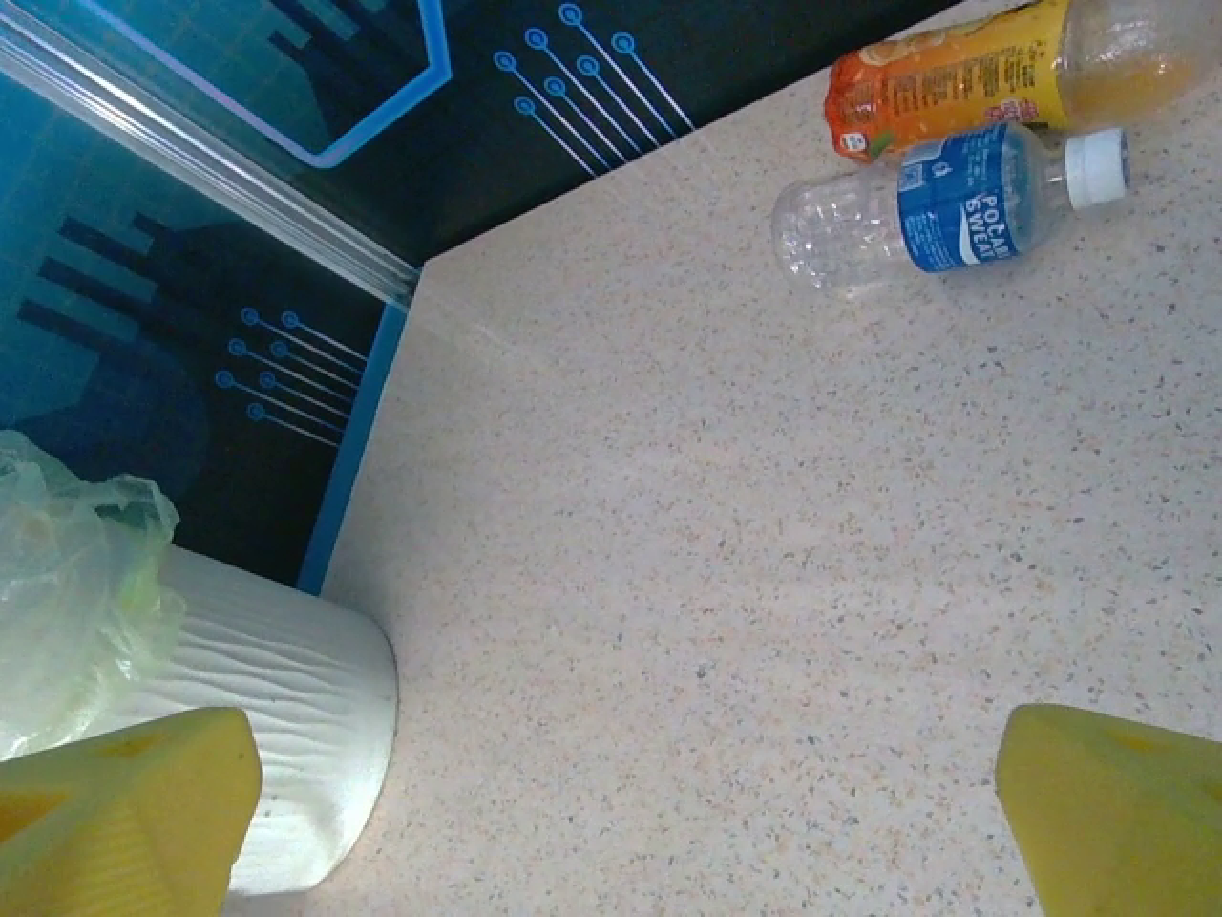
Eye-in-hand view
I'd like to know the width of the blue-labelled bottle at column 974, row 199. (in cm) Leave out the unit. 6.0
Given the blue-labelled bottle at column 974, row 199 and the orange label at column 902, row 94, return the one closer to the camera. blue-labelled bottle
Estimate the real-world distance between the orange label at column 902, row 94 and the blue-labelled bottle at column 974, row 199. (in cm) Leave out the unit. 9.4
